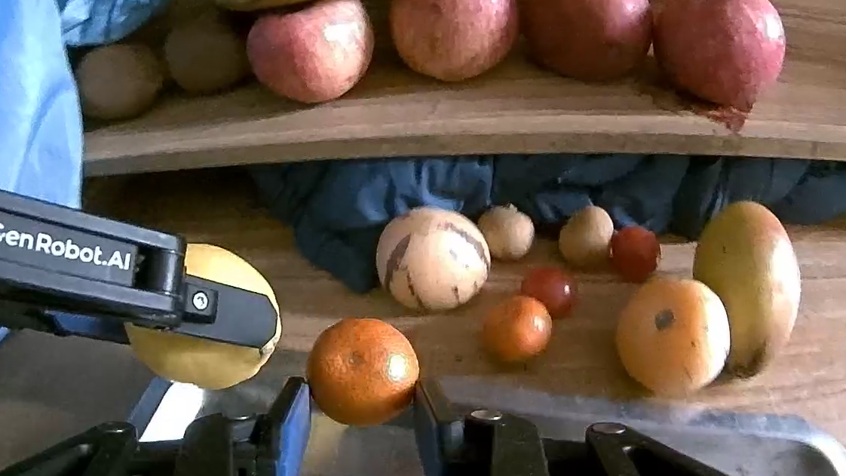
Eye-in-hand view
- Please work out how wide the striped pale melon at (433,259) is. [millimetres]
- Roughly 52 mm
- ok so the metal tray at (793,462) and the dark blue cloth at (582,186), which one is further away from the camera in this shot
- The dark blue cloth
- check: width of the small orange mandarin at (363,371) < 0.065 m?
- Yes
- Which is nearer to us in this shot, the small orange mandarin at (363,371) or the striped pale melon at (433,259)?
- The small orange mandarin
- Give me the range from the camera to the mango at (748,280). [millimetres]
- Roughly 190 mm
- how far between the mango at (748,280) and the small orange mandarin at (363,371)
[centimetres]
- Roughly 16.7 cm
